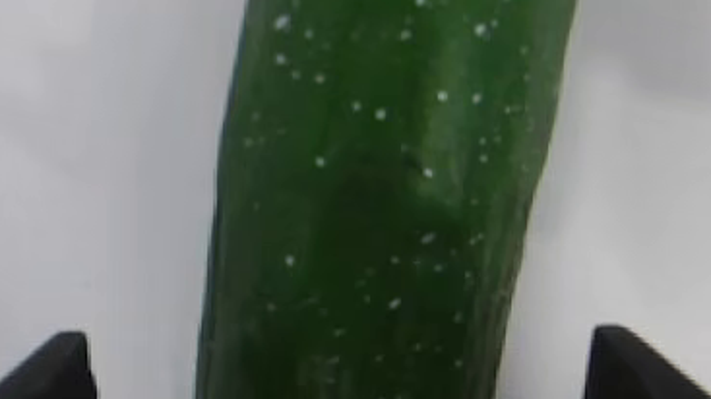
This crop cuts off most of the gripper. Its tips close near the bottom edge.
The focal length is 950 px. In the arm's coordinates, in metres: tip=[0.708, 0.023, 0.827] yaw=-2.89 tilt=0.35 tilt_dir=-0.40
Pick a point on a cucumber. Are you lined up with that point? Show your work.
Cucumber: pixel (388, 250)
Where the gripper would land: (337, 388)
Error right in the picture ≈ 0.006 m
Error up in the picture ≈ 0.018 m
Picture right, in the arm's axes = (cos(yaw), sin(yaw)) = (cos(-2.89), sin(-2.89)) = (-0.969, -0.249)
Picture up, in the arm's axes = (-sin(yaw), cos(yaw)) = (0.249, -0.969)
Move = error right × picture right + error up × picture up = 0.006 × (-0.969, -0.249) + 0.018 × (0.249, -0.969) = (-0.001, -0.019) m
Target = tip + move = (0.708, 0.023) + (-0.001, -0.019) = (0.707, 0.004) m
Distance to move = √((-0.001)² + (-0.019)²) = 0.019 m
Lined up (within 0.02 m)? 0.019 < 0.02, so yes
